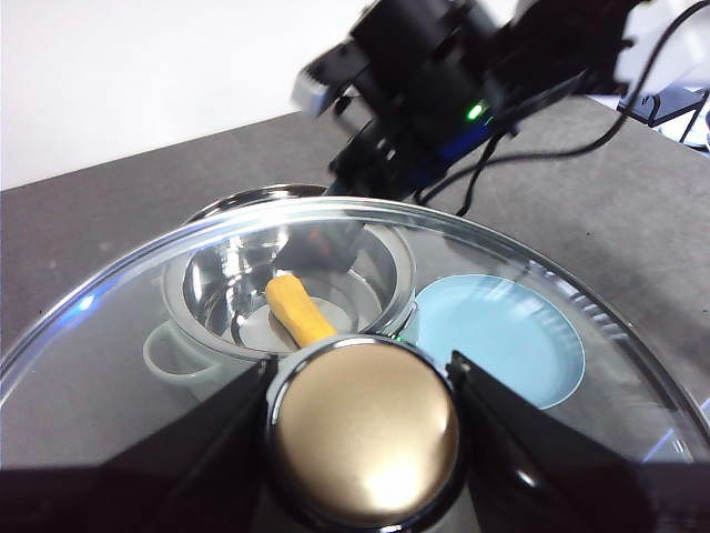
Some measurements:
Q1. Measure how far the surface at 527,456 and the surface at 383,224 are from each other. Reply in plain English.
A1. Somewhere around 14.6 cm.

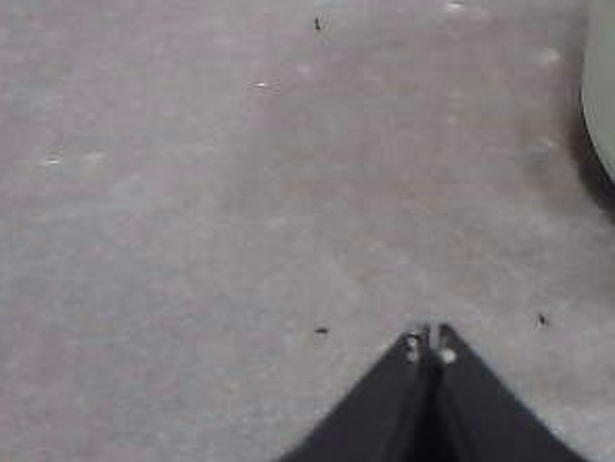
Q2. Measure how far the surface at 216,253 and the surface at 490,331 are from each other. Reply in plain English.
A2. Somewhere around 10.6 cm.

